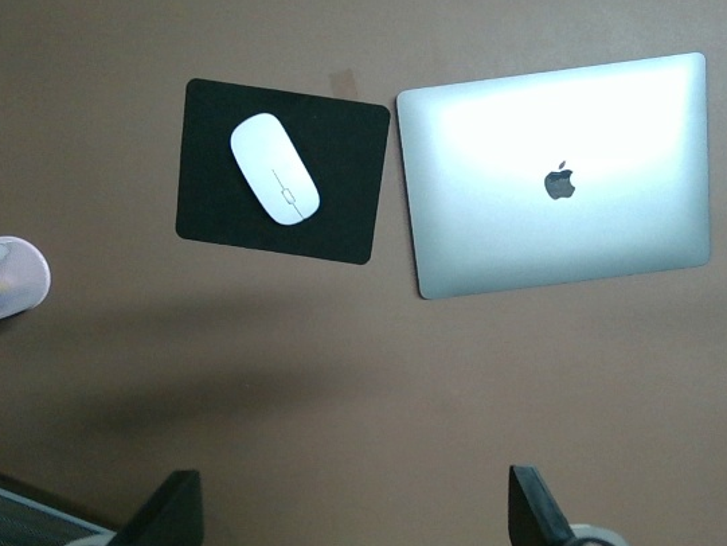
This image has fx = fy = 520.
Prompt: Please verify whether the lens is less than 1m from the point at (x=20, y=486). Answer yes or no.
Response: Yes

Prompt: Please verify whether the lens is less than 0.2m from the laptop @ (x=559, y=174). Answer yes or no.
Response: No

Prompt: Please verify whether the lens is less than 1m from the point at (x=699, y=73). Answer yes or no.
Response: Yes

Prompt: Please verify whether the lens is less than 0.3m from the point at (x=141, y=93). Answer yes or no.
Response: No

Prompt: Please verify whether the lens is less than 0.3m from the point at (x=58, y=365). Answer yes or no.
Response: No

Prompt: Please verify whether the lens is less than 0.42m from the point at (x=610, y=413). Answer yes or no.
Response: No

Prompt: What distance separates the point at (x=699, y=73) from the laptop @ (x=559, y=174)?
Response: They're about 0.163m apart.

